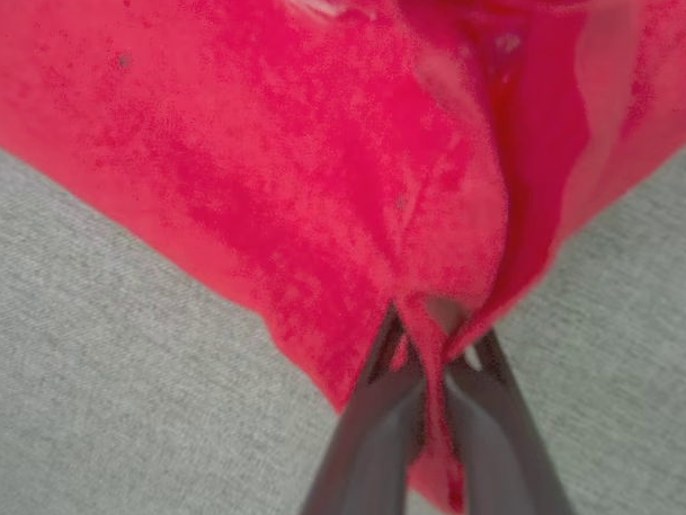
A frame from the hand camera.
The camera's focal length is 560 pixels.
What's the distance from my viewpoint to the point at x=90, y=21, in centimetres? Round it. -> Approximately 13 cm.
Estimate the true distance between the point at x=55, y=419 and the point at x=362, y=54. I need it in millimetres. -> My estimate is 130 mm.
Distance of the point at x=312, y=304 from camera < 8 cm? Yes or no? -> no
